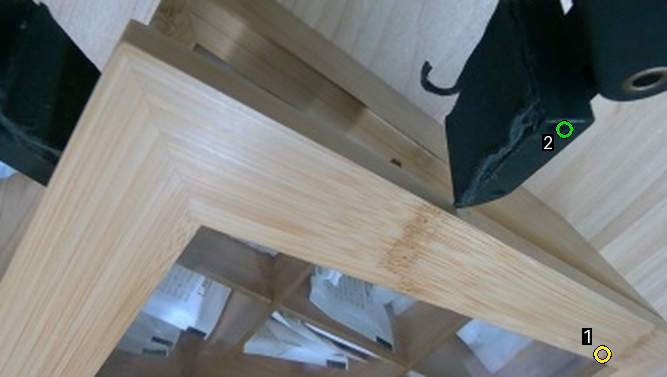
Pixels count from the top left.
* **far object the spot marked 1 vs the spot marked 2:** spot marked 1
